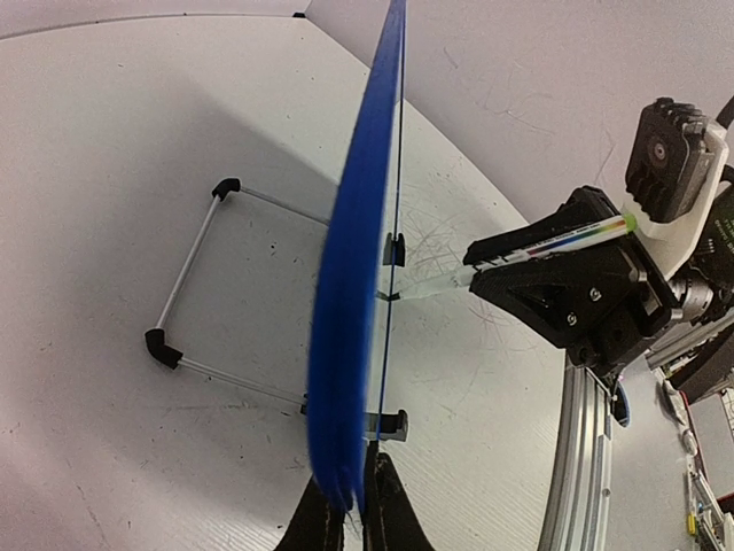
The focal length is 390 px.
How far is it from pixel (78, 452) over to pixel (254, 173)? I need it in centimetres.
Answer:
around 26.0 centimetres
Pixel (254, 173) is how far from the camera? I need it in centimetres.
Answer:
around 33.1 centimetres
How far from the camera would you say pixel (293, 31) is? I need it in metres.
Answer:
around 0.591 metres
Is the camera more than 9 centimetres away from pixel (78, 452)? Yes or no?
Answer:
yes
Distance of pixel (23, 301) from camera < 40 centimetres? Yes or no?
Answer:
yes
